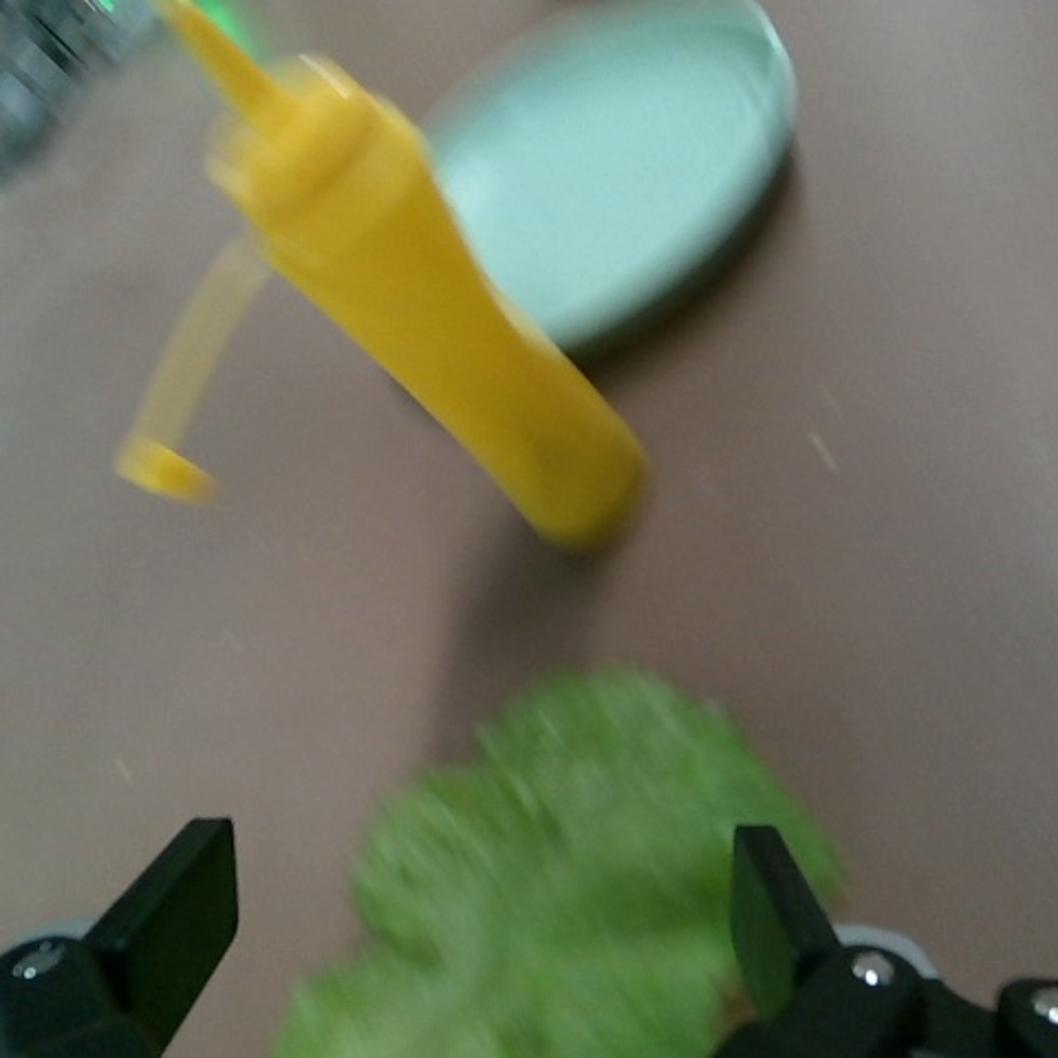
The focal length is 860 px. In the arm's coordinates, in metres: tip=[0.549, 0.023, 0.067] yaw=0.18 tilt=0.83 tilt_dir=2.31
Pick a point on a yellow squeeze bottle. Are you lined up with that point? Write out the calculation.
Yellow squeeze bottle: pixel (325, 166)
Going straight down, the gripper lands at: (621, 887)
Offset right in the image ~ 0.002 m
Offset up in the image ~ 0.119 m
Image right, in the arm's axes = (cos(yaw), sin(yaw)) = (cos(0.18), sin(0.18)) = (0.984, 0.179)
Image up, in the arm's axes = (-sin(yaw), cos(yaw)) = (-0.179, 0.984)
Move = offset right * image right + offset up * image up = 0.002 * (0.984, 0.179) + 0.119 * (-0.179, 0.984) = (-0.019, 0.117) m
Target = tip + move = (0.549, 0.023) + (-0.019, 0.117) = (0.530, 0.140) m
Distance to move = sqrt((-0.019)**2 + 0.117**2) = 0.119 m
Lined up (within 0.02 m)? 0.119 >= 0.02, so no
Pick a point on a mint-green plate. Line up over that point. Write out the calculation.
Mint-green plate: pixel (609, 159)
Going straight down, the gripper lands at: (621, 887)
Offset right in the image ~ 0.007 m
Offset up in the image ~ 0.299 m
Image right, in the arm's axes = (cos(yaw), sin(yaw)) = (cos(0.18), sin(0.18)) = (0.984, 0.179)
Image up, in the arm's axes = (-sin(yaw), cos(yaw)) = (-0.179, 0.984)
Move = offset right * image right + offset up * image up = 0.007 * (0.984, 0.179) + 0.299 * (-0.179, 0.984) = (-0.047, 0.295) m
Target = tip + move = (0.549, 0.023) + (-0.047, 0.295) = (0.502, 0.318) m
Distance to move = sqrt((-0.047)**2 + 0.295**2) = 0.299 m
Lined up before moving (within 0.02 m)? 0.299 >= 0.02, so no
